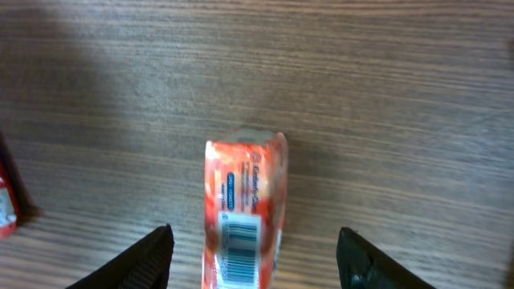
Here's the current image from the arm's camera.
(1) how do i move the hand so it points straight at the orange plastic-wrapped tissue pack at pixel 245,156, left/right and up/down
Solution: left by 0 centimetres and up by 3 centimetres
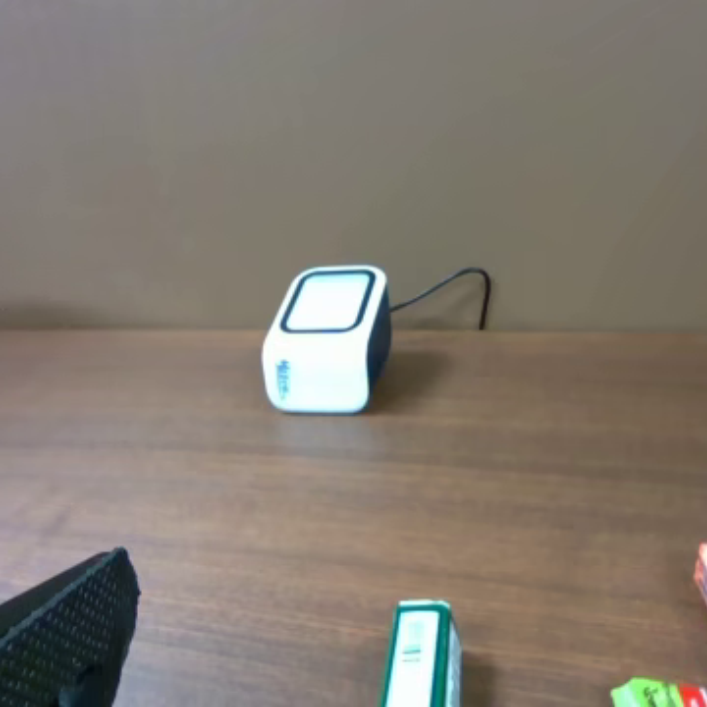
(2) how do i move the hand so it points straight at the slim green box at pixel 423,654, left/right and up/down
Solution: left by 1 centimetre and down by 15 centimetres
